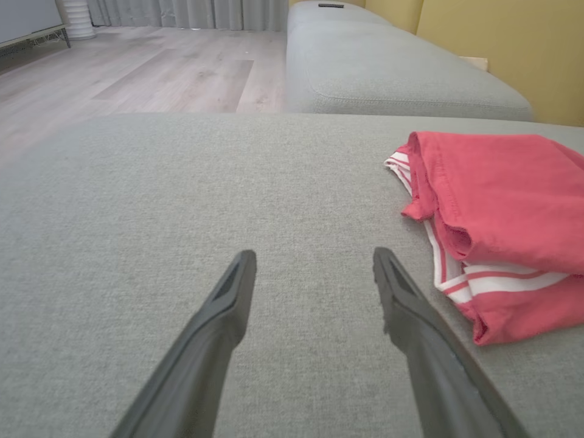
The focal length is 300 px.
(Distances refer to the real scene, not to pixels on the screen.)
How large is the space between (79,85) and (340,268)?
207.9cm

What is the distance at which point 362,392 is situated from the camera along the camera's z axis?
147 mm

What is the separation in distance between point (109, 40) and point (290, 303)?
3414mm

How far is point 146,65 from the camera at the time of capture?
2052 mm

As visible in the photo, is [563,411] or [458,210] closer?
[563,411]

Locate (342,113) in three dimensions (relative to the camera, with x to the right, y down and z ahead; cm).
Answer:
(10.8, -22.3, 62.8)

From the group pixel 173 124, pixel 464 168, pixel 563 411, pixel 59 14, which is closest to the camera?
pixel 563 411

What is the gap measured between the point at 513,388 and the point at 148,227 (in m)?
0.26

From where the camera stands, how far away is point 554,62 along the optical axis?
646mm

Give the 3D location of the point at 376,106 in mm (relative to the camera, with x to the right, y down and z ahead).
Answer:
(178, -235, 618)

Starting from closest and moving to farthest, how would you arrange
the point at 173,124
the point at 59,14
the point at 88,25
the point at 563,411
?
the point at 563,411
the point at 173,124
the point at 59,14
the point at 88,25

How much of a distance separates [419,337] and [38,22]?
3.03m

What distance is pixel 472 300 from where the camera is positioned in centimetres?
15.9

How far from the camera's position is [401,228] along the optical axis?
0.738 feet

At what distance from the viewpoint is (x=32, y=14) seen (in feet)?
6.69

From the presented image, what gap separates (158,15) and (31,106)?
8.118 ft

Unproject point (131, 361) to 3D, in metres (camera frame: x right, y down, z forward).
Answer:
(-0.085, 0.076, 0.158)

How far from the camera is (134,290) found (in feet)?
0.62

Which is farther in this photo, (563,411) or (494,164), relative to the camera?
(494,164)

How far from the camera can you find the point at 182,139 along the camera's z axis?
1.150 ft

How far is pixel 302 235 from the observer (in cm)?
22.1

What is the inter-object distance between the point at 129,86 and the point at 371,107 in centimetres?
160.9
